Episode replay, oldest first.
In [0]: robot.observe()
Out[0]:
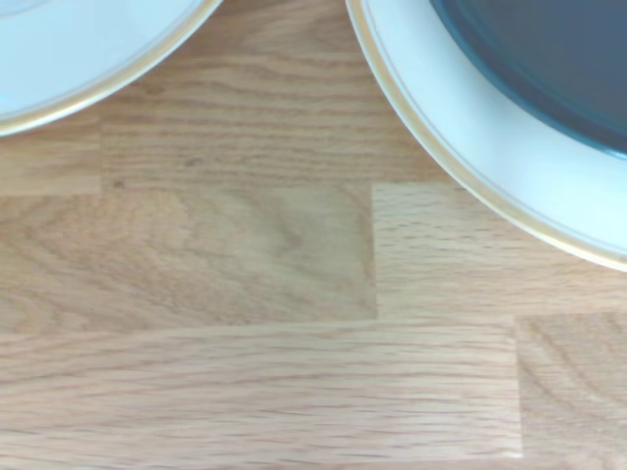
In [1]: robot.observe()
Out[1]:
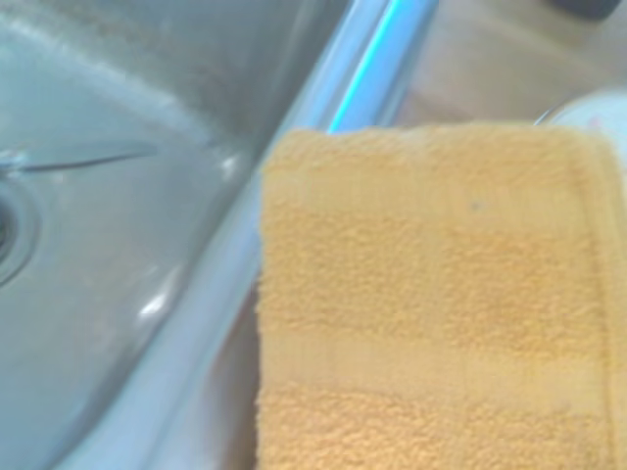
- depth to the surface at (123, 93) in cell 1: 48.4 cm.
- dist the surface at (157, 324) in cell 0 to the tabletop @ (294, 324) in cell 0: 4.8 cm.
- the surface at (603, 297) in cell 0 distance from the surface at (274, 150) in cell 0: 13.1 cm.
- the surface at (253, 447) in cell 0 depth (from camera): 20.7 cm.
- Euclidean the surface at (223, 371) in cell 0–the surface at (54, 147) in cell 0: 9.9 cm.
